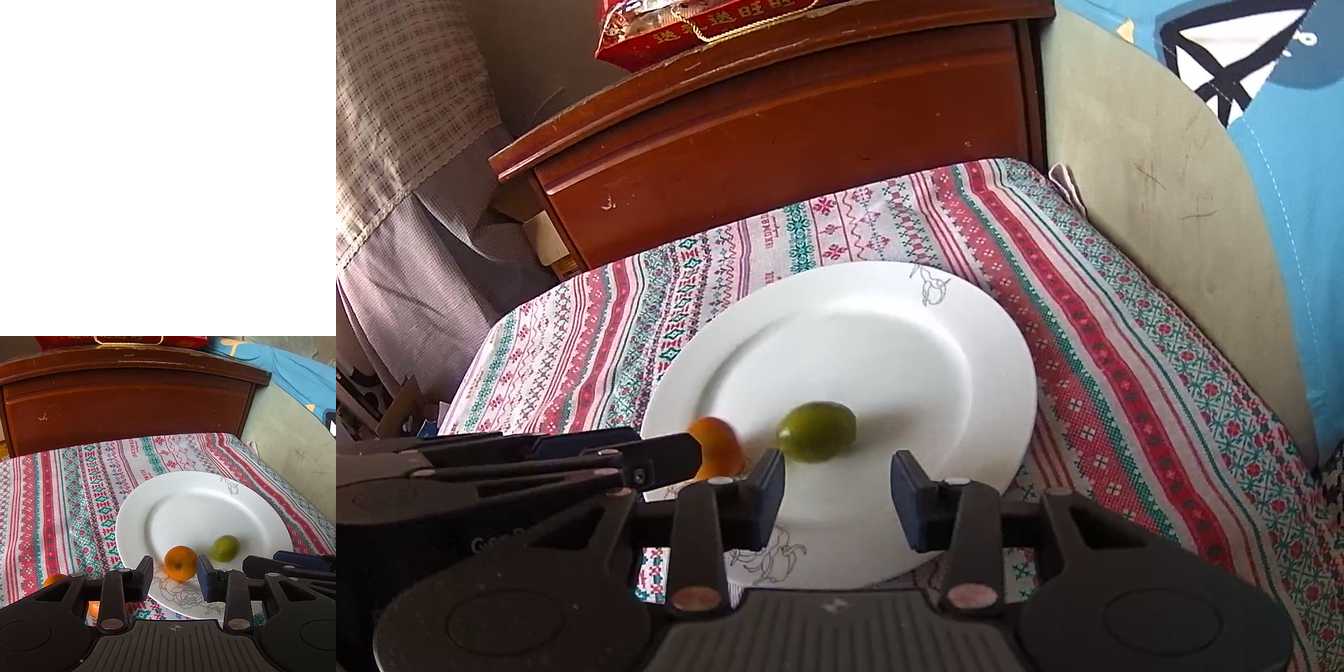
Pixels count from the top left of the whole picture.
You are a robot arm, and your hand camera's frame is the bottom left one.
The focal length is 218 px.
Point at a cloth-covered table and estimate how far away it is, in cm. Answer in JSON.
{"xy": [15, 511], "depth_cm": 21.8}
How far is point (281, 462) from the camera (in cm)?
36.8
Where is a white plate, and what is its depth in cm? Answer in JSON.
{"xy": [248, 499], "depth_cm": 28.6}
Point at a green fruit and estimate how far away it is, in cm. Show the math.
Location: (224, 548)
Edge pixels: (223, 562), (226, 535)
Size in the image = √((226 − 223)² + (562 − 535)²) = 27 px
Actual size ≈ 2.8 cm
Depth = focal length × actual size / size in the image = 218 × 2.8 / 27 = 22.6 cm
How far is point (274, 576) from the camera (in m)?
0.10
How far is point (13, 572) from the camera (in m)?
0.16
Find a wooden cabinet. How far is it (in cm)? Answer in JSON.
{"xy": [123, 407], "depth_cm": 30.3}
